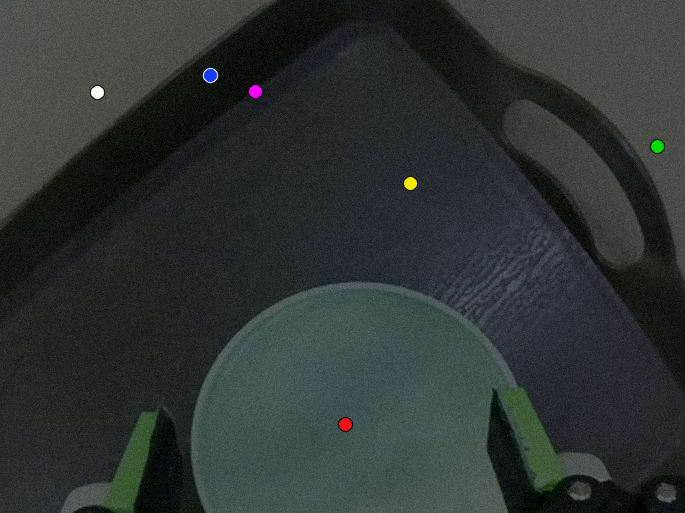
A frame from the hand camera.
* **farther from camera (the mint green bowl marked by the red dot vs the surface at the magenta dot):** The surface at the magenta dot.
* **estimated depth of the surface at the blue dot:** 24.3 centimetres.
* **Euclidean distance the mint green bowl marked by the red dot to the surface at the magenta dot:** 15.4 centimetres.
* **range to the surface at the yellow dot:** 24.6 centimetres.
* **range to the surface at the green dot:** 23.9 centimetres.
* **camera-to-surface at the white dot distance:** 27.4 centimetres.
